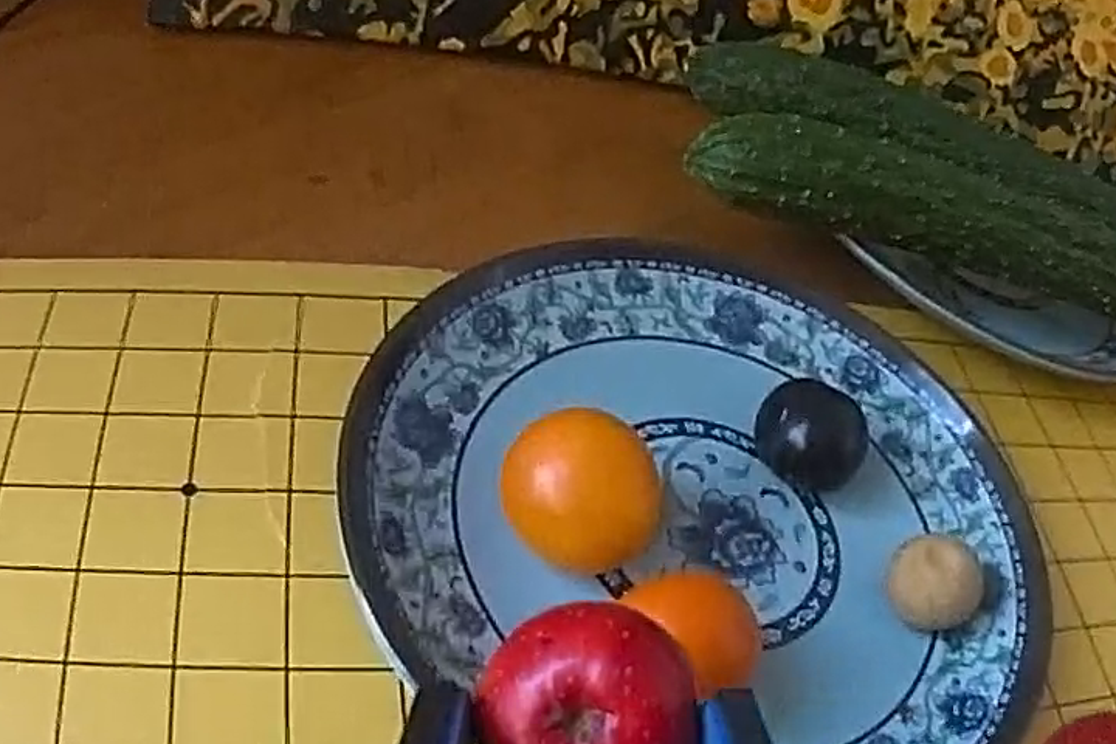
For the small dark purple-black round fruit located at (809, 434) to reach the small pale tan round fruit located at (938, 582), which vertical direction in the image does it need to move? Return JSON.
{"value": "down"}
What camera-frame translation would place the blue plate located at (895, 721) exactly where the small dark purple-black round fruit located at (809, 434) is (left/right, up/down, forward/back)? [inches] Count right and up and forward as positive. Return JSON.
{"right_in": -0.6, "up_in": 2.6, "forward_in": 1.0}
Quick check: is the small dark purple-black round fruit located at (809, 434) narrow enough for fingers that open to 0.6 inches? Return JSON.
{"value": false}
